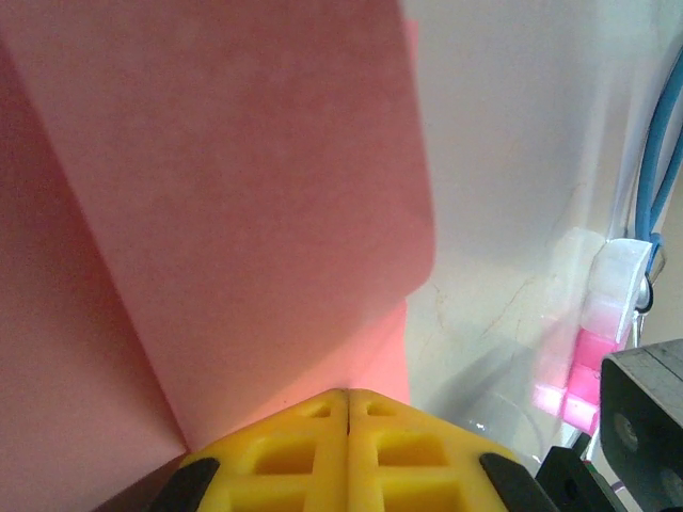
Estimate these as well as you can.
* **camera range to point column 390, row 292 (mm):** 98
* **camera range to point column 362, row 332 (mm):** 95
* **camera range to point column 315, row 285 (mm):** 79
* **camera range to point column 278, row 252 (mm):** 70
* **camera range to point column 180, row 331 (mm):** 61
* **camera range to point column 185, row 427 (mm):** 65
